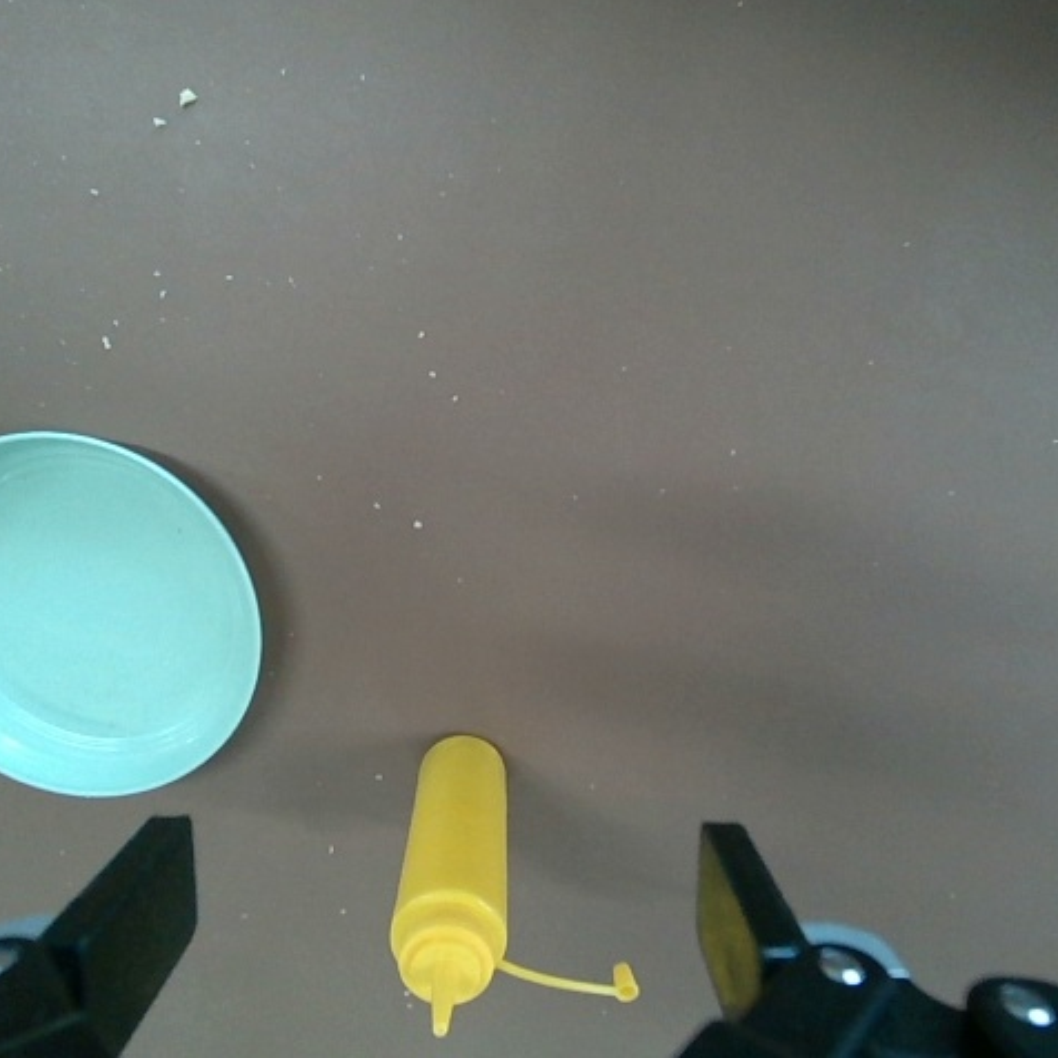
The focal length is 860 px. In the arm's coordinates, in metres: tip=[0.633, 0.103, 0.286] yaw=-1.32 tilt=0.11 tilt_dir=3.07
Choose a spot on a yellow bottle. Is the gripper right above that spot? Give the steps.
Yellow bottle: pixel (450, 914)
Going straight down, the gripper lands at: (505, 520)
Error right in the image ≈ -0.019 m
Error up in the image ≈ -0.130 m
Image right, in the arm's axes = (cos(yaw), sin(yaw)) = (cos(-1.32), sin(-1.32)) = (0.248, -0.969)
Image up, in the arm's axes = (-sin(yaw), cos(yaw)) = (0.969, 0.248)
Move = error right × image right + error up × image up = -0.019 × (0.248, -0.969) + (-0.130) × (0.969, 0.248) = (-0.131, -0.014) m
Target = tip + move = (0.633, 0.103) + (-0.131, -0.014) = (0.502, 0.089) m
Distance to move = √((-0.131)² + (-0.014)²) = 0.132 m
Lined up (within 0.02 m)? 0.132 ≥ 0.02, so no
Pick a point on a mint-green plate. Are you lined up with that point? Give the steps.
Mint-green plate: pixel (70, 612)
Going straight down, the gripper lands at: (505, 520)
Error right in the image ≈ -0.235 m
Error up in the image ≈ -0.049 m
Image right, in the arm's axes = (cos(yaw), sin(yaw)) = (cos(-1.32), sin(-1.32)) = (0.248, -0.969)
Image up, in the arm's axes = (-sin(yaw), cos(yaw)) = (0.969, 0.248)
Move = error right × image right + error up × image up = -0.235 × (0.248, -0.969) + (-0.049) × (0.969, 0.248) = (-0.106, 0.216) m
Target = tip + move = (0.633, 0.103) + (-0.106, 0.216) = (0.527, 0.319) m
Distance to move = √((-0.106)² + 0.216²) = 0.241 m
Lined up (within 0.02 m)? 0.241 ≥ 0.02, so no
